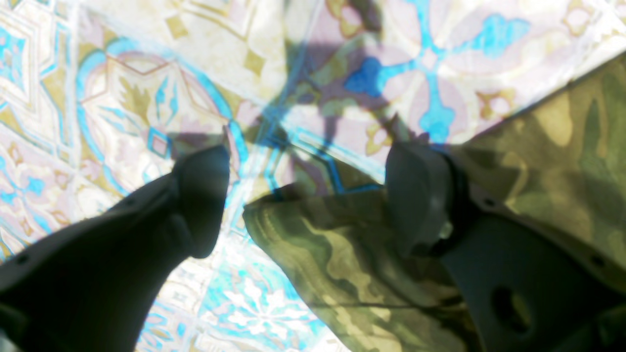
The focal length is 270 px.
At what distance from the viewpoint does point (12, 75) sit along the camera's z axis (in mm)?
117

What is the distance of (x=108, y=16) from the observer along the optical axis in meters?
0.10

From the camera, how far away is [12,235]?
172 mm

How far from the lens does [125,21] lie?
0.10 m
